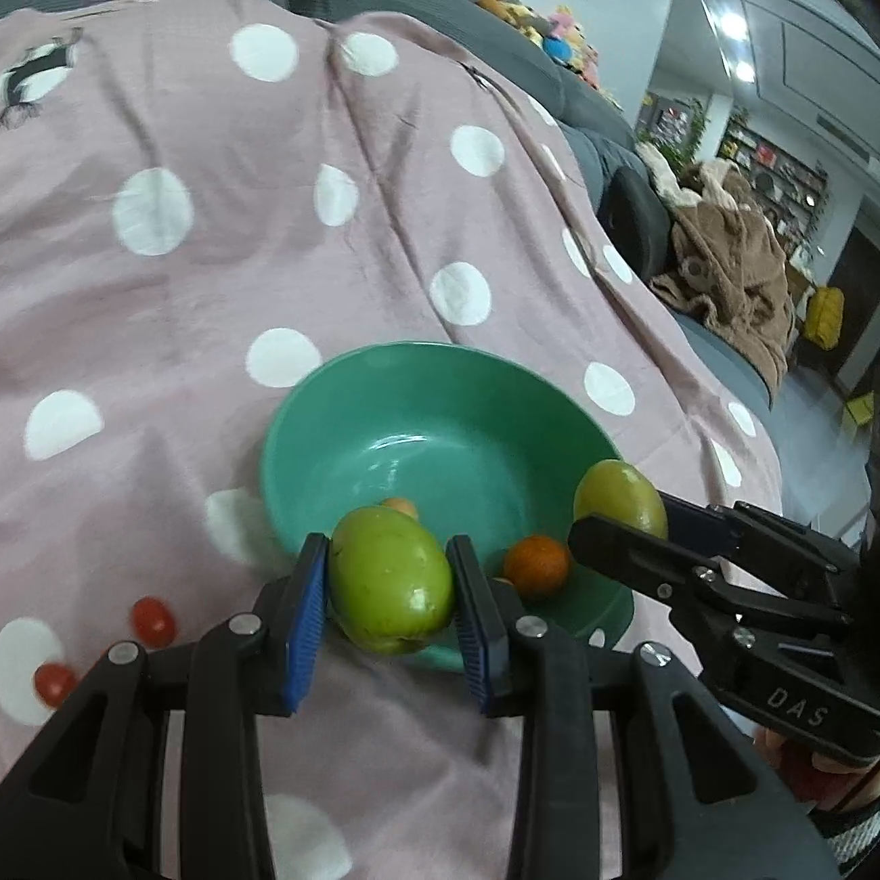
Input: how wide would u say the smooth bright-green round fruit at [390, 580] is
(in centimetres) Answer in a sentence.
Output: The breadth of the smooth bright-green round fruit at [390, 580] is about 3.1 centimetres.
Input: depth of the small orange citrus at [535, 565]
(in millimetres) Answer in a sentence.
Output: Measured from the camera, the small orange citrus at [535, 565] is 221 millimetres away.
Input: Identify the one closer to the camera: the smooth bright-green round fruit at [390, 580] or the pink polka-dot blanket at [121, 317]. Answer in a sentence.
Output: Of the smooth bright-green round fruit at [390, 580] and the pink polka-dot blanket at [121, 317], the one in front from the camera's view is the smooth bright-green round fruit.
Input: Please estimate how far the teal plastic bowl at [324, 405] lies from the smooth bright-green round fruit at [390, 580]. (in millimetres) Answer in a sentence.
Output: The distance separating the teal plastic bowl at [324, 405] and the smooth bright-green round fruit at [390, 580] is roughly 165 millimetres.
